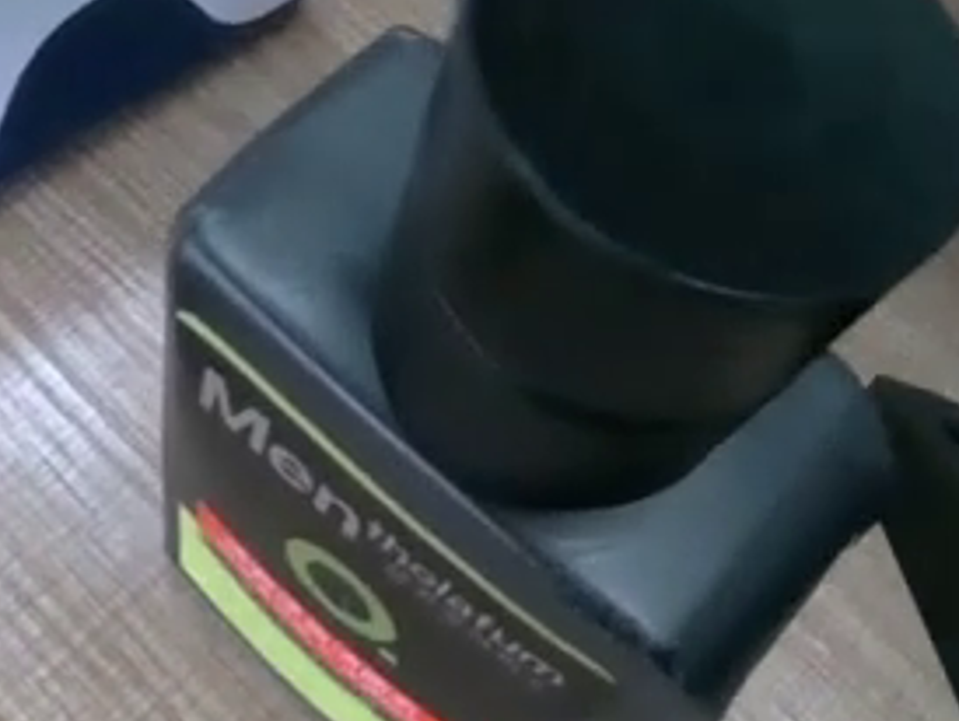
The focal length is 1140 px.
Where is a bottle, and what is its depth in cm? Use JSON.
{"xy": [530, 463], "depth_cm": 9.0}
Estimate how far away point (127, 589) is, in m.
0.189
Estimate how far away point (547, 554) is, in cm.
9.7
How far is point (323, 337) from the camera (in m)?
0.099
